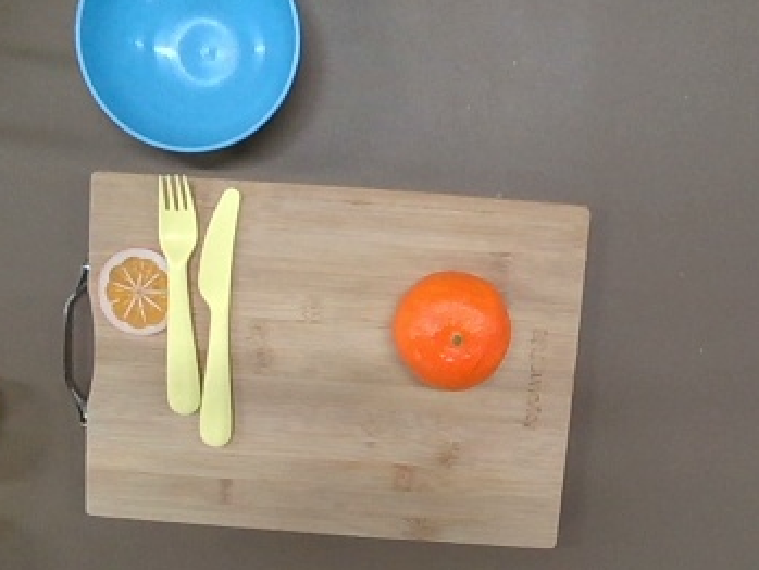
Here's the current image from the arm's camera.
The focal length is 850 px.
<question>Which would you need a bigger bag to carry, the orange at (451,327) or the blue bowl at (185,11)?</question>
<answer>the blue bowl</answer>
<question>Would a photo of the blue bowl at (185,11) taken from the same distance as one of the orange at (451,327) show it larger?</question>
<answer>yes</answer>
